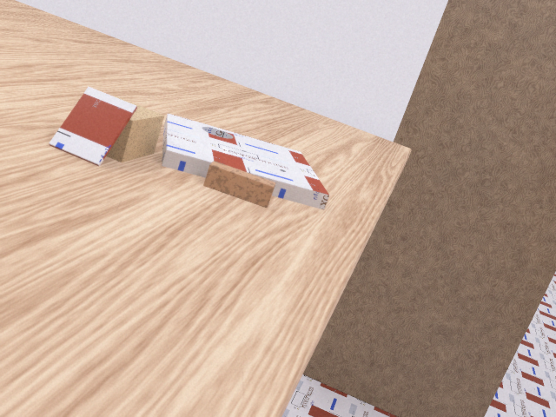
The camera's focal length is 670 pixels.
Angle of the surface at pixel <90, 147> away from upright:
40°
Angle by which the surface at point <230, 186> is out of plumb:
0°
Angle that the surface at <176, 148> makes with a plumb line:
89°
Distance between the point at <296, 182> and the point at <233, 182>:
9.2 centimetres
